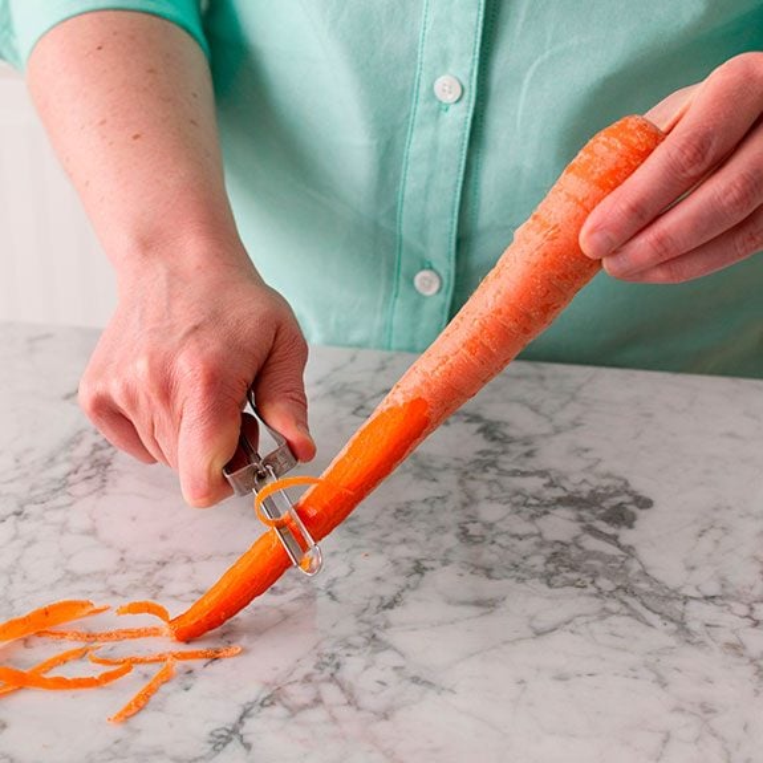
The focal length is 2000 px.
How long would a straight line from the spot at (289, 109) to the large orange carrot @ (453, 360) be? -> My estimate is 18.2 cm.
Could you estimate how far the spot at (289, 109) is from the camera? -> Close to 86.6 cm.
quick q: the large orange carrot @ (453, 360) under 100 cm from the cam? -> Yes
